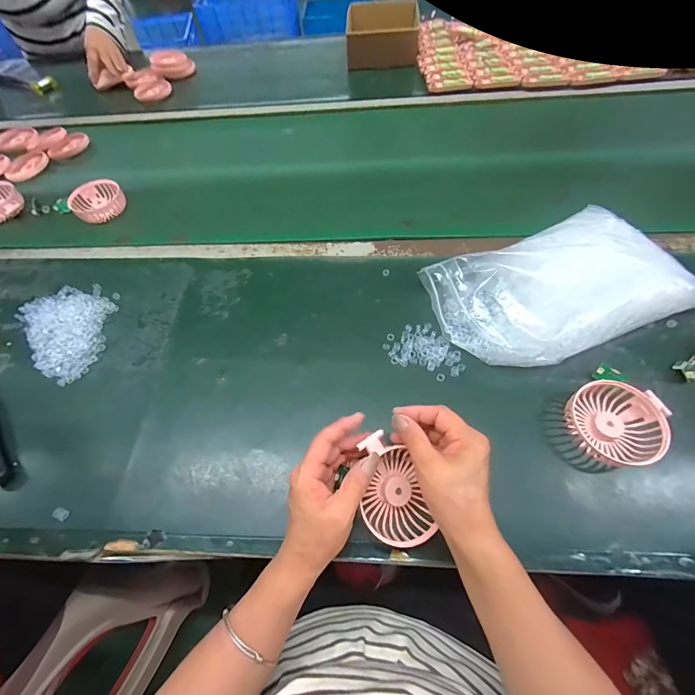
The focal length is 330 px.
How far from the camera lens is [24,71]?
40.80 inches

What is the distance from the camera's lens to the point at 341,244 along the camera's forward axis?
0.539 metres

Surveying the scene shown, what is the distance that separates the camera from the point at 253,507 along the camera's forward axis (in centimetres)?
35.1

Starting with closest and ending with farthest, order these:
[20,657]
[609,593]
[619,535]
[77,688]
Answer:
[619,535], [20,657], [609,593], [77,688]

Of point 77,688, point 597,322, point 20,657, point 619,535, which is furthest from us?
point 77,688

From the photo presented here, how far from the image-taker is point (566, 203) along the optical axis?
579mm

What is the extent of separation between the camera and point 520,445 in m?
0.389

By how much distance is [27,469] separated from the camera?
0.387 metres

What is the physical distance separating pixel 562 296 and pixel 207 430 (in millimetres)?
466

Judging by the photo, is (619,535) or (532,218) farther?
(532,218)

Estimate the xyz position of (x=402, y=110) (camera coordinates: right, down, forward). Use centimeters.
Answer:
(11.9, -52.5, 74.7)

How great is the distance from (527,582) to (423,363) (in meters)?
0.235

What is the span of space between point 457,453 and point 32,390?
0.528m

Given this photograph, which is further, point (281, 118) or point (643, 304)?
point (281, 118)

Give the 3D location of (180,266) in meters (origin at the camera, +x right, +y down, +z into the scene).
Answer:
(-0.265, -0.127, 0.521)

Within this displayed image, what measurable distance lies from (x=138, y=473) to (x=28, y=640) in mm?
392

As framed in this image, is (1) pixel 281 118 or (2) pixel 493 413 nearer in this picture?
(2) pixel 493 413

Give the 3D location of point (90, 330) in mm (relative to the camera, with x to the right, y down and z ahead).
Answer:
(-368, -24, 466)

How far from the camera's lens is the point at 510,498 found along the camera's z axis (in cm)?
36.9

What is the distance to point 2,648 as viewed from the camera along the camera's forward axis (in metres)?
0.456

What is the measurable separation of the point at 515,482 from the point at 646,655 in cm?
38.6

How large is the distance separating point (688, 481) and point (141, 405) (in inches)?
24.40

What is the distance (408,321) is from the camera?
0.461 m
